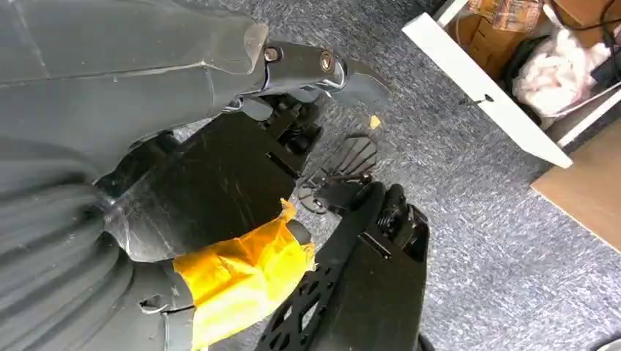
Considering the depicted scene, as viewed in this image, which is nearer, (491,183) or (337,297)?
(337,297)

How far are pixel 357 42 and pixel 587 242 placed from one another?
0.73 m

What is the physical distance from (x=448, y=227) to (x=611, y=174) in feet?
1.06

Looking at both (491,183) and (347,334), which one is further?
(491,183)

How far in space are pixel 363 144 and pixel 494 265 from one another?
1.549 ft

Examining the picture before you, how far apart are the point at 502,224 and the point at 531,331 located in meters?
0.37

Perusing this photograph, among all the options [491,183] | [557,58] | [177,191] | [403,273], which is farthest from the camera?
[491,183]

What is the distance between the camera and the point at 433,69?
25.57 inches

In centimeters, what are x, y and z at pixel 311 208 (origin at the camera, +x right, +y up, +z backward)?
(0.6, -7.7, -80.2)

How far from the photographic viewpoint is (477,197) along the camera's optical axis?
2.448 ft

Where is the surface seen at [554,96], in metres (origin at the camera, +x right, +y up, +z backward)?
(0.419, 0.139, -0.537)

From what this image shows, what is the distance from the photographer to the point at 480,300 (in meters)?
0.86

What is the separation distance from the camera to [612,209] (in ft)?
1.78

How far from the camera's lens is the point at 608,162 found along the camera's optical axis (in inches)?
23.44

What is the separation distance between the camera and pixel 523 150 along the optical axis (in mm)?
692

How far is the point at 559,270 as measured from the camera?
2.624 feet

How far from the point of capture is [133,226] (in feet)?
0.67

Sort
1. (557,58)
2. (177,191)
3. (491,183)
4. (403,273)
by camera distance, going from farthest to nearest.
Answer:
(491,183), (557,58), (403,273), (177,191)

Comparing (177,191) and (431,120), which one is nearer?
(177,191)

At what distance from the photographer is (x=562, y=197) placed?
2.108ft

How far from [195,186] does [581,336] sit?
44.68 inches

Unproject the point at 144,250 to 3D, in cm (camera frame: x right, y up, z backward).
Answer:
(-10.7, -4.8, -20.6)

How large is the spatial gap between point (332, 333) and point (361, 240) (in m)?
0.09
